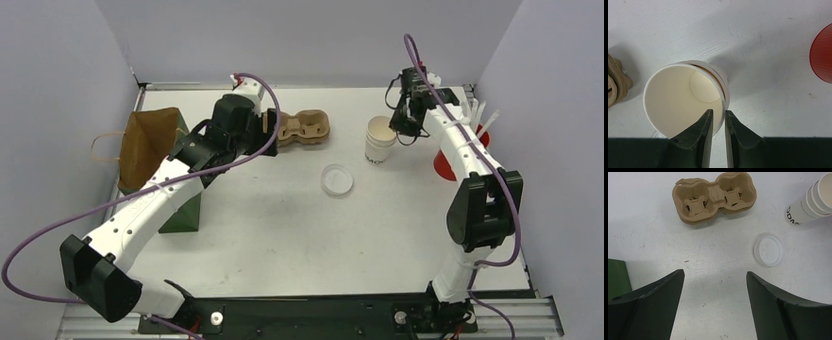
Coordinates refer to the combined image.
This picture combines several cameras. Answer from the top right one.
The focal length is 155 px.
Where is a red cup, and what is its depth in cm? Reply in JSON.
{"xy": [831, 54], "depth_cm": 19.6}
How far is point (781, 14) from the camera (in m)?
0.25
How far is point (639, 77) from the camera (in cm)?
31.6
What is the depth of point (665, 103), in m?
0.18
